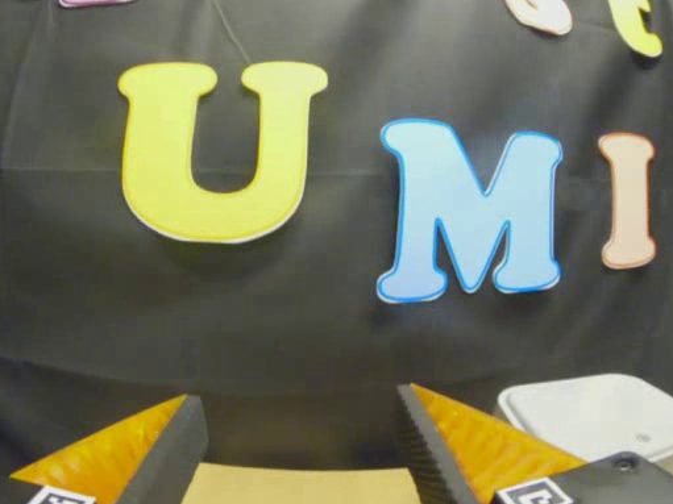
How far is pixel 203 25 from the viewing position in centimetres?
56.3

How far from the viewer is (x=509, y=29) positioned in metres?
0.618

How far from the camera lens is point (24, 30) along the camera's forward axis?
1.701 feet

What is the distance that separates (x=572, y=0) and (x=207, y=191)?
0.843 meters

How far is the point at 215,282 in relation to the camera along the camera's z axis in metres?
0.609

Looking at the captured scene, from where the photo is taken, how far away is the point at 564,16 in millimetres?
618

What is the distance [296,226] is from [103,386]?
445 mm

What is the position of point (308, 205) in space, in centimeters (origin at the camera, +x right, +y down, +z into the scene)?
(-4.0, -7.7, 61.5)

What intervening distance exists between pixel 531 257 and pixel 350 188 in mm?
328

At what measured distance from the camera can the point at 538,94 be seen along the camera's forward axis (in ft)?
2.073

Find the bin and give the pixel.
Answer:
(599, 417)

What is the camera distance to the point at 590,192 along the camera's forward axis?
667 millimetres

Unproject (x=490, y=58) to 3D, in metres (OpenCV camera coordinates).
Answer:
(0.275, -0.363, 0.617)

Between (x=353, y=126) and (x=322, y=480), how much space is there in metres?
0.672

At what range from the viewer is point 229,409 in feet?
2.061
